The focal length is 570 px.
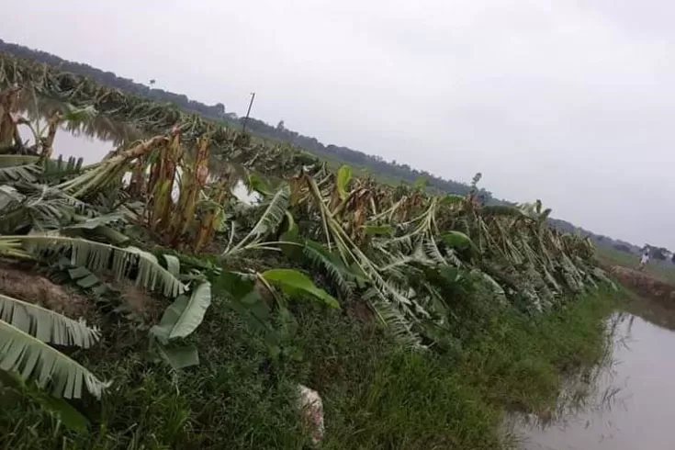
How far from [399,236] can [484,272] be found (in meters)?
1.48

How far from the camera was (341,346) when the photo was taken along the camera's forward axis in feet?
12.6

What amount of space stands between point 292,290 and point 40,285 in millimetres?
1541

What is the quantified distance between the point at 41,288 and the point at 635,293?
22356mm

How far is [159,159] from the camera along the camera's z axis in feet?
12.6

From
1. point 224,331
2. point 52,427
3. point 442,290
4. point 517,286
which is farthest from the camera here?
point 517,286

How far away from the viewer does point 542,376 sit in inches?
222

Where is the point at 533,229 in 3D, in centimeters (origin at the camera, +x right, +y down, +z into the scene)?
(404, 9, 1176)

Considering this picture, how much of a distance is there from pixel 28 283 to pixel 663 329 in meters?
15.3

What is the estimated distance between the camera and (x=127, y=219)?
3818 millimetres

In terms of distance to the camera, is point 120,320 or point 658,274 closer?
point 120,320

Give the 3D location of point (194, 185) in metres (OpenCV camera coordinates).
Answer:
(-0.96, -0.27, 3.83)

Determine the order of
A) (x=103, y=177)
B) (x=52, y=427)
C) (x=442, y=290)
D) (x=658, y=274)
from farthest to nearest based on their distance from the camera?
1. (x=658, y=274)
2. (x=442, y=290)
3. (x=103, y=177)
4. (x=52, y=427)

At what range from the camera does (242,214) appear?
5324 millimetres

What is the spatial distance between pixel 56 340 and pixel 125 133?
43.6 feet

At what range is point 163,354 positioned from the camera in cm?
255

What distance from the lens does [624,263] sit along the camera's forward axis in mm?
32625

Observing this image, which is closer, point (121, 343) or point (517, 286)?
point (121, 343)

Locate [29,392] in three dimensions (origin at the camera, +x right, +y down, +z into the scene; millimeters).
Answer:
(-1087, 592, 2012)

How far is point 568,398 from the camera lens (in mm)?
5781

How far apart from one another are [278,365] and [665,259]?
5897 centimetres

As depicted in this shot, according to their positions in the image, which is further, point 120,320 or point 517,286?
point 517,286

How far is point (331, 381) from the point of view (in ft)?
11.9
